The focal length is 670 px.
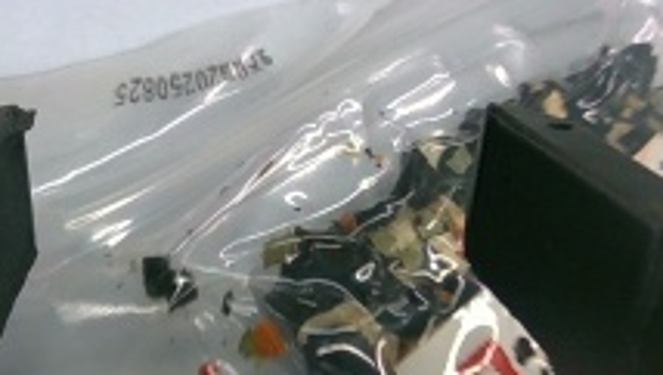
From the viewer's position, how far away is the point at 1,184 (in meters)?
0.086

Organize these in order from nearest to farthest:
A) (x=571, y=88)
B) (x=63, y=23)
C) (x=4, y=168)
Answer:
(x=4, y=168), (x=63, y=23), (x=571, y=88)

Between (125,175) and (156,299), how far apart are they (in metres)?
0.024

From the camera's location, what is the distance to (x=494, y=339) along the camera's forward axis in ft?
0.389

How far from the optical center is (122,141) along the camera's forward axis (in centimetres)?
11.8

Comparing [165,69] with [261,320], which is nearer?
[261,320]

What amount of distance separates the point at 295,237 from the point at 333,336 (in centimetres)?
1.9

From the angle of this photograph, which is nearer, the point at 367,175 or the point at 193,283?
the point at 193,283

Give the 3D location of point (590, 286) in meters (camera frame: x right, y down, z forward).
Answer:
(0.031, 0.012, 0.091)

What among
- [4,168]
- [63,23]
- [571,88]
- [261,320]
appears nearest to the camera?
[4,168]

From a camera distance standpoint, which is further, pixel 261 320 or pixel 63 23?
pixel 63 23

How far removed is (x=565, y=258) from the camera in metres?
0.095

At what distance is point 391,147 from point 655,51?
0.365 ft

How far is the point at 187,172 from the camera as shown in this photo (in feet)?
0.394

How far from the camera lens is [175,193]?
0.117 meters

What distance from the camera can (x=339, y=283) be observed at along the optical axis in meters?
0.112

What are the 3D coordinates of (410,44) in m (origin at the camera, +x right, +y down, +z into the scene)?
(0.017, -0.033, 0.159)

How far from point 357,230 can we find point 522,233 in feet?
0.095

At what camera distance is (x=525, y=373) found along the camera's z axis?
0.393 ft

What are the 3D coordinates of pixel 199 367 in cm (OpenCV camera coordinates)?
(-2.1, 2.8, 10.4)

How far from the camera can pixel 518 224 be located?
0.103 meters

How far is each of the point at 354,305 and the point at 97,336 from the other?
41mm

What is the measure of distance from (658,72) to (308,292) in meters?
0.140
